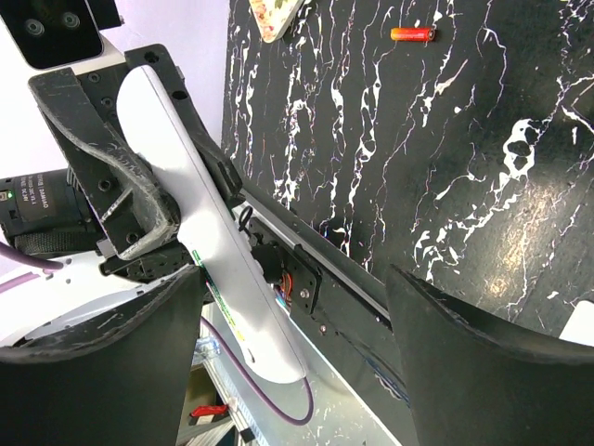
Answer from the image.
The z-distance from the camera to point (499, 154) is 283mm.
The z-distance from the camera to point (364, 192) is 411mm.
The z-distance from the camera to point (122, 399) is 78mm.
